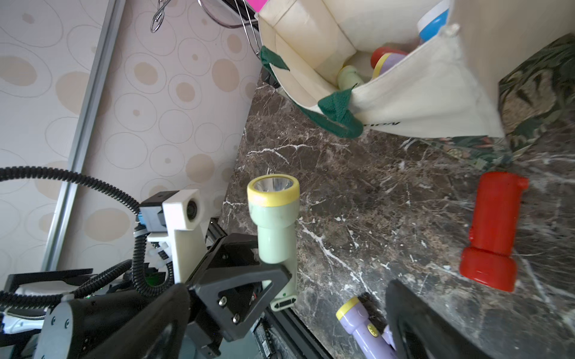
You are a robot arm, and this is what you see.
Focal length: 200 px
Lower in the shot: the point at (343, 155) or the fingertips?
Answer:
The fingertips
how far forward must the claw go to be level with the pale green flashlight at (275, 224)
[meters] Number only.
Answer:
0.07
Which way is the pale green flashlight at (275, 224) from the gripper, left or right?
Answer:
left
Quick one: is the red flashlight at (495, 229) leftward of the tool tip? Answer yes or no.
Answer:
No
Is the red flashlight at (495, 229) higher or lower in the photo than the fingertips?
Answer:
Higher
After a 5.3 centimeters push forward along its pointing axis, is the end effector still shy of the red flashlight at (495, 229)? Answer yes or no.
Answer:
Yes
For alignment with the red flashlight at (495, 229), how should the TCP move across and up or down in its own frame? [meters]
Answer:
right by 0.23 and down by 0.06
